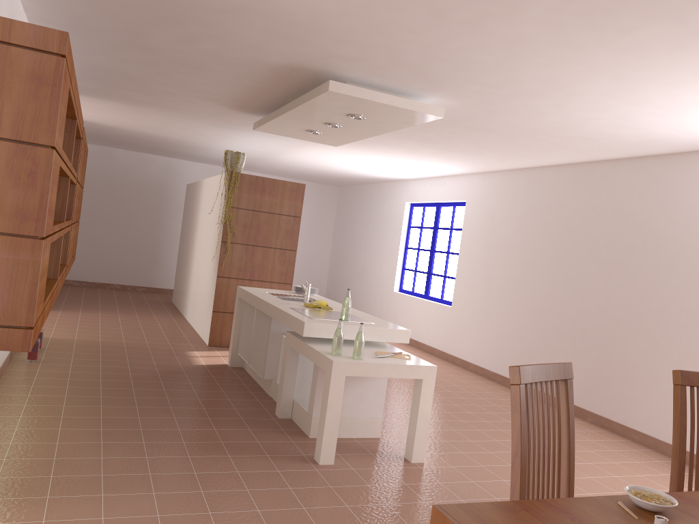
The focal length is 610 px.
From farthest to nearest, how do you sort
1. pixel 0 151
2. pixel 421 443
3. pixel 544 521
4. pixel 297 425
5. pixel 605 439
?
pixel 605 439 → pixel 297 425 → pixel 421 443 → pixel 0 151 → pixel 544 521

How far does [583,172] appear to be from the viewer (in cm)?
613

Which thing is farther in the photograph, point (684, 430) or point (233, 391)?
point (233, 391)

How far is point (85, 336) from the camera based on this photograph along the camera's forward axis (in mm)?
6511

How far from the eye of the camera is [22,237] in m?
2.23

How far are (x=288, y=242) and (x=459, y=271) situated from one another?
93.2 inches

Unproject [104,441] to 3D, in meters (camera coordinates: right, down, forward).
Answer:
(-1.46, 1.07, 3.61)

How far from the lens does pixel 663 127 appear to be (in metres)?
4.39

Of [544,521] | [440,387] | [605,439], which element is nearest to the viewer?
[544,521]

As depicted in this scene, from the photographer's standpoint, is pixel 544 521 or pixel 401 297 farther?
pixel 401 297

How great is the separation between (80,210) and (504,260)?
474 centimetres

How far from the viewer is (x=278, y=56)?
389 centimetres

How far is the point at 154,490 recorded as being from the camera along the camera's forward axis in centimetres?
305

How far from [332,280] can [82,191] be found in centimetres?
652

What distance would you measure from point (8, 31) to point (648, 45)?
2768mm

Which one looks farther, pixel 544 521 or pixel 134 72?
pixel 134 72

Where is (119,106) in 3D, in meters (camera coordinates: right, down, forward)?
(-2.45, -1.66, 6.45)

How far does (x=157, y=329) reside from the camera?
7520mm

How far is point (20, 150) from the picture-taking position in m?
2.21

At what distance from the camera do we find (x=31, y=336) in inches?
89.3

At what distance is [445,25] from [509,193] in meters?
4.46

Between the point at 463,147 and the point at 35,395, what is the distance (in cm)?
442

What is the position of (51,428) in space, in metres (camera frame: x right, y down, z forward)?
(-1.82, 1.02, 3.70)
